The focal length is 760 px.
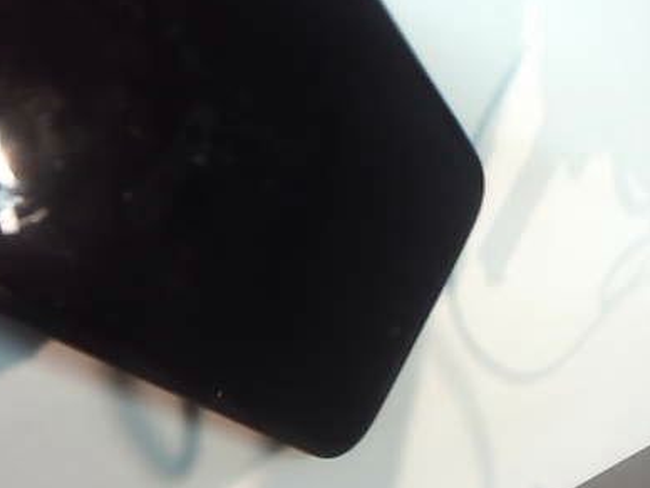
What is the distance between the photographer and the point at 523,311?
264mm

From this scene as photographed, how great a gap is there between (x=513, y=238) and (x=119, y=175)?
0.159 meters

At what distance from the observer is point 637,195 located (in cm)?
32.3

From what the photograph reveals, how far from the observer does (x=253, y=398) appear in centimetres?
14.5

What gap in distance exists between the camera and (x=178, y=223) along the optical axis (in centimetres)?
12.0

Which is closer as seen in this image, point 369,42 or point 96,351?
point 96,351

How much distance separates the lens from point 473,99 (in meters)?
0.199

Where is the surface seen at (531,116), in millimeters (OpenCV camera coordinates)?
(63, -39, 227)

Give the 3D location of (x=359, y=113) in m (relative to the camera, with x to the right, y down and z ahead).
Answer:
(0.007, -0.025, 0.146)

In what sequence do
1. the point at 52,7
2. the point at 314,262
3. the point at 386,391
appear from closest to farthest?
the point at 52,7
the point at 314,262
the point at 386,391

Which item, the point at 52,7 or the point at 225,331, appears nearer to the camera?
the point at 52,7

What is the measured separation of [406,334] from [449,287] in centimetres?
4.3

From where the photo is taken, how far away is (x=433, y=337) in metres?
0.219

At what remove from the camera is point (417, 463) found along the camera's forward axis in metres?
0.234

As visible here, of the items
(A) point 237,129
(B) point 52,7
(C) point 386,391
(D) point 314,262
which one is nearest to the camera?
(B) point 52,7

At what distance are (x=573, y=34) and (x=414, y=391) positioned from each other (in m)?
0.121

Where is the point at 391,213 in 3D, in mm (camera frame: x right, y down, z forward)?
(14, -6, 162)

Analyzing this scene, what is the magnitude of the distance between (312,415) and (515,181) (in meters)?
0.109

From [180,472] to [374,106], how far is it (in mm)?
82

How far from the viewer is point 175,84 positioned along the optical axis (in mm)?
113

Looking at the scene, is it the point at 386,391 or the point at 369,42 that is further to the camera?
the point at 386,391

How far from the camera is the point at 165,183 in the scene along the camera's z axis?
0.117 metres
